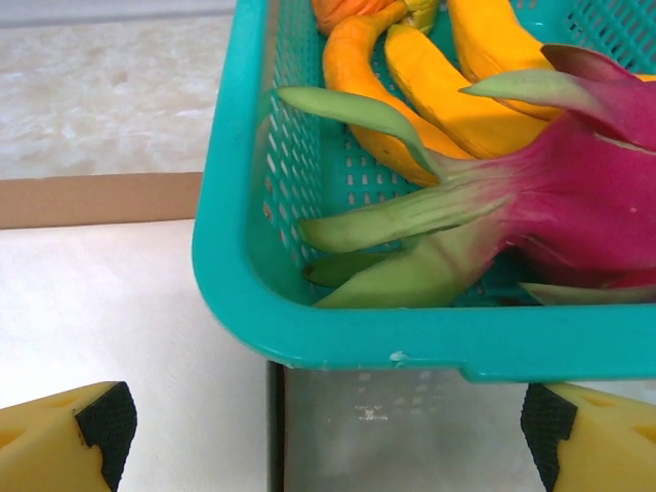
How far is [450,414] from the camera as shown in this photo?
176 millimetres

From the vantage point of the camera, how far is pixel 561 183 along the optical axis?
0.140 meters

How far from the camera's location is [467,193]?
0.499 feet

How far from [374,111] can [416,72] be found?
0.119m

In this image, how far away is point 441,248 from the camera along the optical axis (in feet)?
0.452

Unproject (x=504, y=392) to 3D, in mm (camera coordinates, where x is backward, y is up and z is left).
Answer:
(-181, -64, -80)

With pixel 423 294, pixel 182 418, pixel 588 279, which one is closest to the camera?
pixel 423 294

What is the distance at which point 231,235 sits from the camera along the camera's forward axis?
0.325 feet

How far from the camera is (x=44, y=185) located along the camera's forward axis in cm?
19.4

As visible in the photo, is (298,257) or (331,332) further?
(298,257)

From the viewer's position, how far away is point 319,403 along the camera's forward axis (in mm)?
178

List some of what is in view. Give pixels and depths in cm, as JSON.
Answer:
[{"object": "teal basket", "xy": [247, 204], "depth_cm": 10.5}, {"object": "pink dragon fruit", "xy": [584, 194], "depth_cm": 13.6}]

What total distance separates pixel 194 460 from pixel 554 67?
9.54 inches

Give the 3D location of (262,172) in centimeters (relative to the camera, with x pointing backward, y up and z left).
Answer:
(-12.1, 2.3, 2.0)

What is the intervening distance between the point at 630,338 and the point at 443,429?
0.349 ft

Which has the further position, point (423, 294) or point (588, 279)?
point (588, 279)

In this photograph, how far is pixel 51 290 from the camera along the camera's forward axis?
0.209 m

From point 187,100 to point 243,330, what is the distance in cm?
25.8
